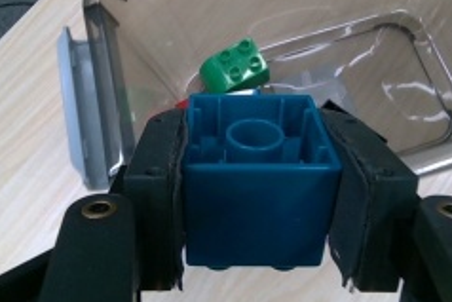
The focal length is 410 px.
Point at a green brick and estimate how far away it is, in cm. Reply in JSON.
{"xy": [238, 65], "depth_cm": 30.6}
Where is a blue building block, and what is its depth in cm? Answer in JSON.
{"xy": [257, 181], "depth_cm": 8.6}
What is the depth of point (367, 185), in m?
0.075
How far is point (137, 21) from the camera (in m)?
0.257
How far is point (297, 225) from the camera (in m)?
0.091
